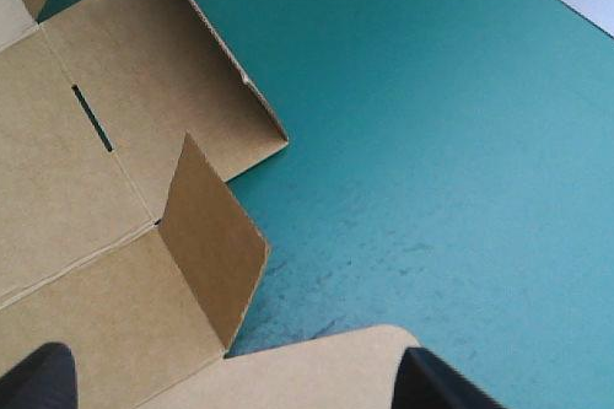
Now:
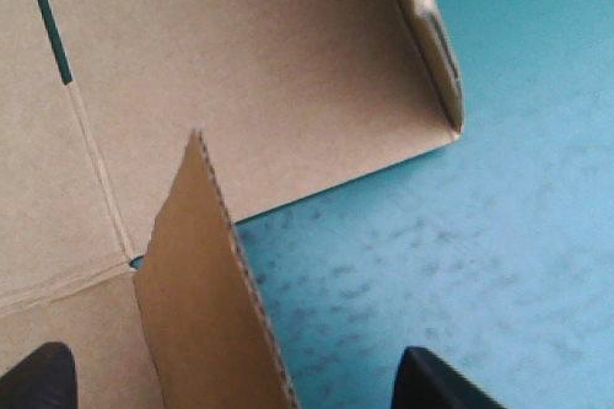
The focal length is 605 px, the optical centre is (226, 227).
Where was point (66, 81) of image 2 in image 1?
[110, 150]
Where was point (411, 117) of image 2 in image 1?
[268, 140]
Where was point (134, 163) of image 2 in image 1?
[148, 180]
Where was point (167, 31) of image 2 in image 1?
[152, 121]
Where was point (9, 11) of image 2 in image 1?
[74, 124]
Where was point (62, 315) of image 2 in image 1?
[126, 252]
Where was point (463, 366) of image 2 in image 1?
[310, 237]
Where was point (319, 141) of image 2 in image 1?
[230, 157]
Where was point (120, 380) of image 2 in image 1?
[160, 274]
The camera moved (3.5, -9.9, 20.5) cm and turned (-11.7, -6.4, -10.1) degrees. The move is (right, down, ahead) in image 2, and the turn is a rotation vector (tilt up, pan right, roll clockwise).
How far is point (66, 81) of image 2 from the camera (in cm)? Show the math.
Same point in image 1: (110, 150)
Lens distortion: small
With the camera's turn undone = (110, 150) rotated by (11.7, 6.4, 10.1) degrees = (202, 8)
Parallax in x = 202 − 66 = 136 px
Pixels from centre = 202 − 226 = -24 px
Depth = (focal length × move right − pixels from centre × move ahead) / parallax = (605 × 3.5 − (-24) × 20.5) / 136 = (2117.5 − (-492)) / 136 = 2609.5 / 136 = 19.2 cm
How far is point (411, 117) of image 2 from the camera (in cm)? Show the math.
Same point in image 1: (268, 140)
Lens distortion: small
With the camera's turn undone = (268, 140) rotated by (11.7, 6.4, 10.1) degrees = (368, 22)
Parallax in y = 22 − 117 = -95 px
Pixels from centre = 22 − 227 = -205 px
Depth = (focal length × move down − pixels from centre × move ahead) / parallax = (605 × (-9.9) − (-205) × 20.5) / (-95) = (-5989.5 − (-4202.5)) / (-95) = -1787 / (-95) = 18.8 cm
